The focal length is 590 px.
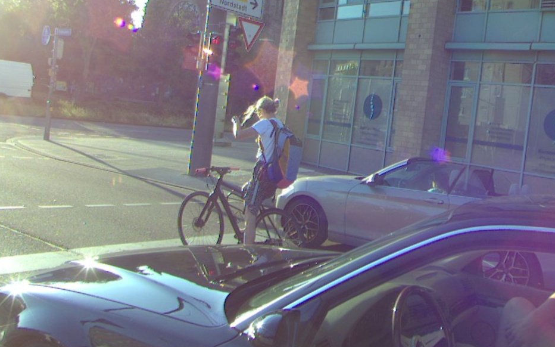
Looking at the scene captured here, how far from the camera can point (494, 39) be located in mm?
13350

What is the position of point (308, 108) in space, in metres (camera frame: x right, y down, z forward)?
(1.01, -1.99, 18.73)

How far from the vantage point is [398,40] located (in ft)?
51.2

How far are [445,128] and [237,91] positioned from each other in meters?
64.0

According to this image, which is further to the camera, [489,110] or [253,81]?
[253,81]

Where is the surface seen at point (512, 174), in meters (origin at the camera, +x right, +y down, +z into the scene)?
(5.40, 0.03, 13.02)

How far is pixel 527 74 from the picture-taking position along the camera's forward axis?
49.3ft

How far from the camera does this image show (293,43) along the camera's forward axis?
18.3m

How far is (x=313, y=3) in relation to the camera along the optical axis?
60.2ft

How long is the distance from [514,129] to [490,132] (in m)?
0.59

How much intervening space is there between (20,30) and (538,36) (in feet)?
204

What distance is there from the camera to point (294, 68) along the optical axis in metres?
18.3

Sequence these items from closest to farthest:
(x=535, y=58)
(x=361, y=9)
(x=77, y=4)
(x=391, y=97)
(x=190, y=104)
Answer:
(x=535, y=58) < (x=391, y=97) < (x=361, y=9) < (x=77, y=4) < (x=190, y=104)

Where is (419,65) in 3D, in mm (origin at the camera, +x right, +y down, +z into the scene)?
(3522, -2547, 14130)

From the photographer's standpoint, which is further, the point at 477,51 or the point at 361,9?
the point at 361,9

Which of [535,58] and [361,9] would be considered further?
[361,9]

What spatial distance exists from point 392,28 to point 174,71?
42051 millimetres

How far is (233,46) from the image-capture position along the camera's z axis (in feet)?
76.6

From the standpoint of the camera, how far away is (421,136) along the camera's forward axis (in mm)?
14068

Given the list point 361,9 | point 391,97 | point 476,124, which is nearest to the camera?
point 476,124

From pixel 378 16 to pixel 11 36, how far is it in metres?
66.5

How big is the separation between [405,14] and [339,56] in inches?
102

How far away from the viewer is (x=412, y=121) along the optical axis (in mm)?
14253
